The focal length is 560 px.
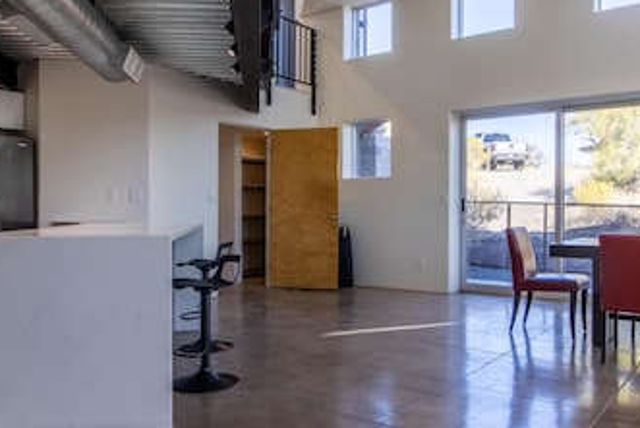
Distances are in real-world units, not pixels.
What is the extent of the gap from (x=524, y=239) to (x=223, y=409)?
335 cm

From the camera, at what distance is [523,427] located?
279 centimetres

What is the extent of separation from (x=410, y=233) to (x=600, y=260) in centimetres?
334

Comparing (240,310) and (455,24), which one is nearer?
(240,310)

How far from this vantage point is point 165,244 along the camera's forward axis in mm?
2799

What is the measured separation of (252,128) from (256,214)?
1.56 meters

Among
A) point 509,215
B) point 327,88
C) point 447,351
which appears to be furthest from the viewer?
point 327,88

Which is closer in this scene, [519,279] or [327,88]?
[519,279]

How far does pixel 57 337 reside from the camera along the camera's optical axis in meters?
2.73

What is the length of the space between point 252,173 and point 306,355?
5157 millimetres

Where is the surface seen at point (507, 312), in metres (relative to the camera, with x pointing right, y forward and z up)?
(1.98, 5.86, -1.04)

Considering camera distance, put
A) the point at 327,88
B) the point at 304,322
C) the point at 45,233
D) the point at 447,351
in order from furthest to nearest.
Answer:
the point at 327,88 > the point at 304,322 > the point at 447,351 > the point at 45,233

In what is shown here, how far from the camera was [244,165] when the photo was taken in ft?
28.9

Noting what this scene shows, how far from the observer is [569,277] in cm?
488

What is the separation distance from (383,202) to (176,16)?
12.9 feet

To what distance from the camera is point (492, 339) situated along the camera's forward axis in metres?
4.66

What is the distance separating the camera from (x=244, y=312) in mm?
5906

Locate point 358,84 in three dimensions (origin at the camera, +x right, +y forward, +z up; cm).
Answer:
(55, 788, 182)

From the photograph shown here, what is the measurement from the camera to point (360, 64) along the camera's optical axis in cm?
786

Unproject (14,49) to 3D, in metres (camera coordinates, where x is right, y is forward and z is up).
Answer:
(-3.11, 5.77, 1.67)

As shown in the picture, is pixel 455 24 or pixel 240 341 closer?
pixel 240 341

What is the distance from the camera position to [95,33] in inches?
172

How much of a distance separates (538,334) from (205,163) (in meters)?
4.27
